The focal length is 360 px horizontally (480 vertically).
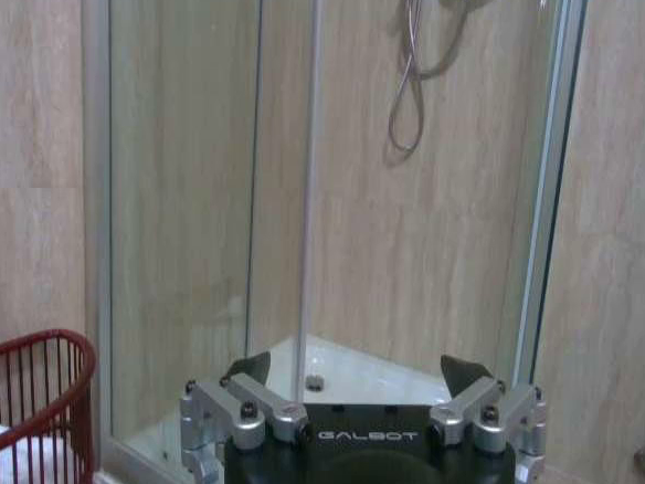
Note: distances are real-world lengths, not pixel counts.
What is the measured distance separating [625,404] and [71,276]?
4.742 ft

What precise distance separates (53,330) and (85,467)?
0.687ft

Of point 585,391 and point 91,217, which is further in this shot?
point 585,391

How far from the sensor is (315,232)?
55.12 inches

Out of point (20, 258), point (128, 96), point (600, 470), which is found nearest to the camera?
point (20, 258)

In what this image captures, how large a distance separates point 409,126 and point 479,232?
364mm

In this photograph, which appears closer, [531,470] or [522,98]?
[531,470]

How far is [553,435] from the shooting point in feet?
3.378

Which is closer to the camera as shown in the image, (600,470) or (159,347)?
(159,347)

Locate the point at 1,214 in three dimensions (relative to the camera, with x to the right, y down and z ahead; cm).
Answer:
(-53.9, -3.4, 63.1)

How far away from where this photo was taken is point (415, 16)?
1.227 meters

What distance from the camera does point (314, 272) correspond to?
4.670ft

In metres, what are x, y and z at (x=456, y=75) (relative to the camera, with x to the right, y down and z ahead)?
(0.447, -0.414, 1.179)

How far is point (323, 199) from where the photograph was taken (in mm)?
1403

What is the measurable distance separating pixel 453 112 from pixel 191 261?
3.006ft

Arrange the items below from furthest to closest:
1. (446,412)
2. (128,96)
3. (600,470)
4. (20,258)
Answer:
(600,470) → (128,96) → (20,258) → (446,412)

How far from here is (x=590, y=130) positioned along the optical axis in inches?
40.50

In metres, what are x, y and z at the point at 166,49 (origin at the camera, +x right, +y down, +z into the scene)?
(-0.292, -0.271, 0.690)

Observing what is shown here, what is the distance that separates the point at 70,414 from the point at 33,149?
362mm

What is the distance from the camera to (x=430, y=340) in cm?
124.8

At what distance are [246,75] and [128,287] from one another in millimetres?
432

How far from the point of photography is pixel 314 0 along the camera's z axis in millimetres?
1337

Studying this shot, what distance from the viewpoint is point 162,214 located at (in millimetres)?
719
